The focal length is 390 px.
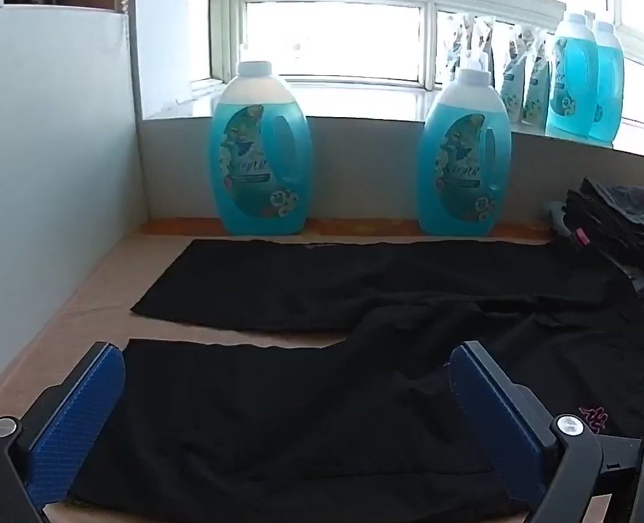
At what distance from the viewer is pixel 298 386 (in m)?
0.316

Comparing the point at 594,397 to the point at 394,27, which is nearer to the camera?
the point at 594,397

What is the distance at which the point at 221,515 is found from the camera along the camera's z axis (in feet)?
0.679

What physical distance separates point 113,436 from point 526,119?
0.890 meters

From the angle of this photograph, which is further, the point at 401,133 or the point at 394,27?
the point at 394,27

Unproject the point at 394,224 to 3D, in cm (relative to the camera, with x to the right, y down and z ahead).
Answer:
(12.7, -6.3, 66.2)

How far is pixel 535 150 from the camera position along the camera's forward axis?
60.0 cm

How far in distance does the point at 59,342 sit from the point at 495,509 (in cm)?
44.2

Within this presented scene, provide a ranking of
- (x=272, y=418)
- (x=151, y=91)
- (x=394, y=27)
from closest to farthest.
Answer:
(x=272, y=418), (x=151, y=91), (x=394, y=27)

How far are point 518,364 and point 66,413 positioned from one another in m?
0.376

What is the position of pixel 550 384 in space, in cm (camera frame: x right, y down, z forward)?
(22.3, 12.2, 31.1)

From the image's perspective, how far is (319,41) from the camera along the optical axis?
1.198m

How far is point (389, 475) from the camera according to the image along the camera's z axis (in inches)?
9.53

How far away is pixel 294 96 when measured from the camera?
1.771 feet

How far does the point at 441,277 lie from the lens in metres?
0.473

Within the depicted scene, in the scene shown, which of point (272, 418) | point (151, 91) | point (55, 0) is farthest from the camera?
point (151, 91)

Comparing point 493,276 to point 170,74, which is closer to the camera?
point 493,276

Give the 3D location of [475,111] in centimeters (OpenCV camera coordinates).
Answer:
(23.6, -22.0, 51.5)

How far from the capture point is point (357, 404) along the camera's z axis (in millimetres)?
296

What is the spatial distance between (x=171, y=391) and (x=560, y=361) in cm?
38.2

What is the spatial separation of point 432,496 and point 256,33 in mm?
1399

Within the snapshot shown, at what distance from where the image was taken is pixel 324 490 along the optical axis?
9.12 inches

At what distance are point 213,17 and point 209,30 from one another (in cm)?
4.7
